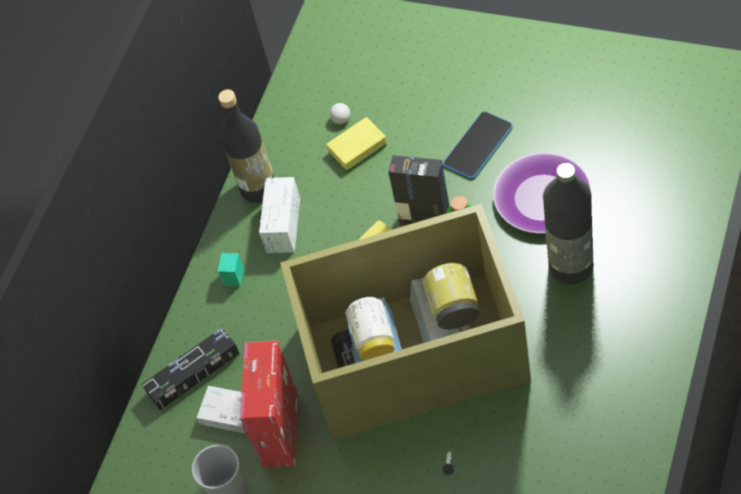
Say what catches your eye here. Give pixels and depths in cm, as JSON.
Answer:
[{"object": "bottle", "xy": [569, 227], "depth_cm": 278.0}, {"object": "box", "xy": [417, 188], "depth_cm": 294.9}]

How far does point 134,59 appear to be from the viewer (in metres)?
3.077

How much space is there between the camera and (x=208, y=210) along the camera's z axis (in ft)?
11.759

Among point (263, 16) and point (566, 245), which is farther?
point (263, 16)

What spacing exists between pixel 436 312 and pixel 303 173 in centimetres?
53.2

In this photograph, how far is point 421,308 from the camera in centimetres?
286.7

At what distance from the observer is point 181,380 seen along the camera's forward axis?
290.2 centimetres

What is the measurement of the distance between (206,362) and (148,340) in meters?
0.515

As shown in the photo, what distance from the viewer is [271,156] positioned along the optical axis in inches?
126.45

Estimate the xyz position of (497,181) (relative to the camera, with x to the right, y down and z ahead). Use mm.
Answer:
(252, -130, 3070)

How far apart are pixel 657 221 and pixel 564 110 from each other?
0.330 meters

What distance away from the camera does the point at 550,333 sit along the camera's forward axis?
289.1 centimetres

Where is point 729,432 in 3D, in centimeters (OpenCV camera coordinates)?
(80.5, 41.6, 346.0)

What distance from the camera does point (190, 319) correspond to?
3.019 metres

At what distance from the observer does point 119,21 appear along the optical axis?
462.8cm

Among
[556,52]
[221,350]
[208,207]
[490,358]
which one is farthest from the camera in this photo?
[208,207]

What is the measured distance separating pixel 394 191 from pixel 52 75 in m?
1.895

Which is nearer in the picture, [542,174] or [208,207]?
[542,174]
